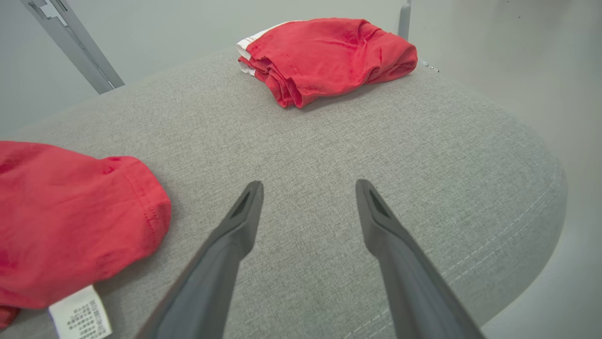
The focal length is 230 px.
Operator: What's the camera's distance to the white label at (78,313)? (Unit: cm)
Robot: 13.2 cm.
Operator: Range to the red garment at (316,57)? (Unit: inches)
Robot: 9.3 in.
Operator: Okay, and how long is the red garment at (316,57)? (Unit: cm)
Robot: 16.7 cm.
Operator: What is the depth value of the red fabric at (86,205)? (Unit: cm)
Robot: 14.8 cm.
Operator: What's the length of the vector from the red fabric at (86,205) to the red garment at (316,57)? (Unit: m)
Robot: 0.229 m.
